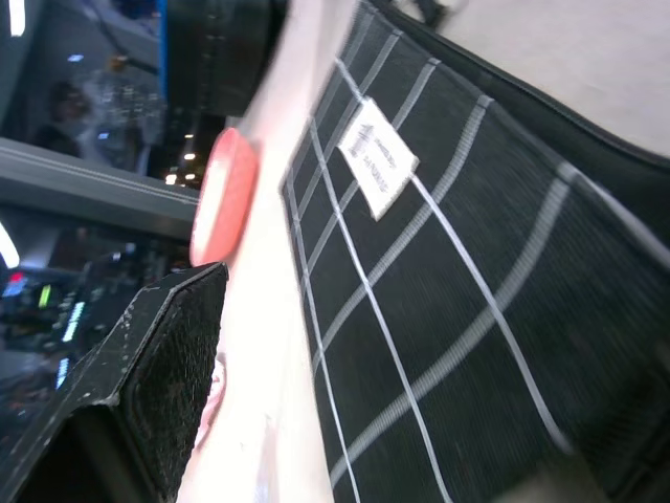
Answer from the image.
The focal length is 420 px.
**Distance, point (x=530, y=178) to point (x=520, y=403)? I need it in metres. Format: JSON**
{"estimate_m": 0.048}

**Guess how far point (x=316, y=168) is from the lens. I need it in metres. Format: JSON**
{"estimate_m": 0.230}

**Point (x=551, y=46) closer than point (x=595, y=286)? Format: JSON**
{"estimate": false}

